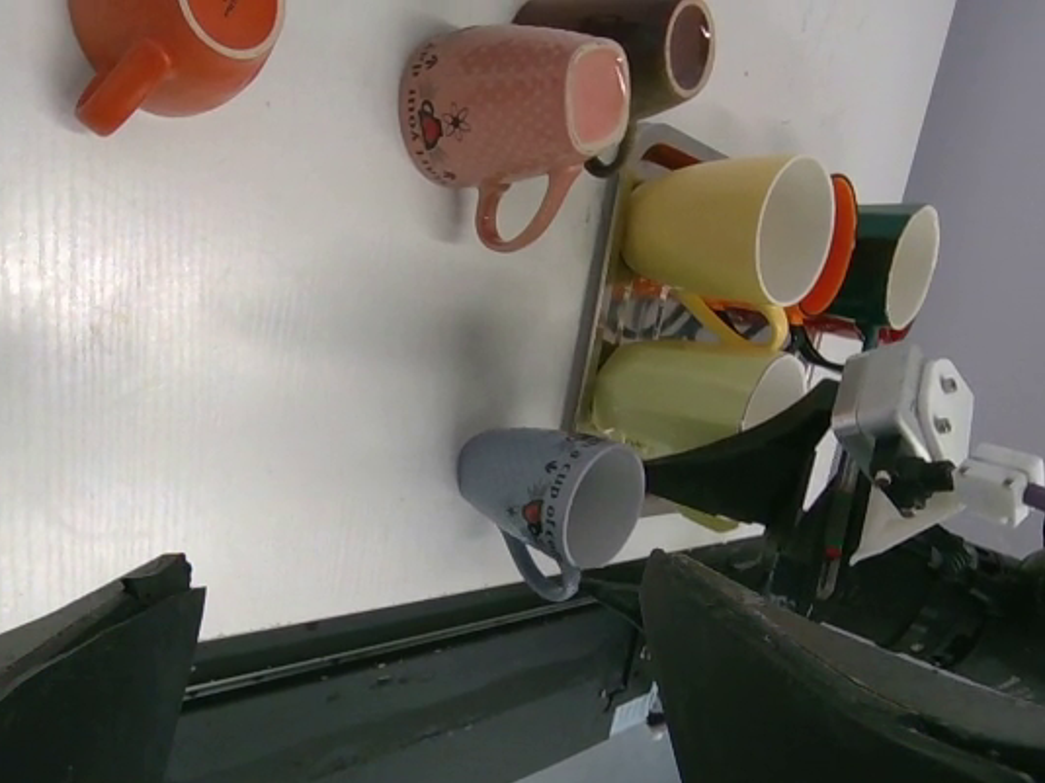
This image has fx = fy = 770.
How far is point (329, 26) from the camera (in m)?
0.32
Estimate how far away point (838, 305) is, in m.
0.54
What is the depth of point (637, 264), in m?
0.48
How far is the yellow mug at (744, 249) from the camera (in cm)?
44.7
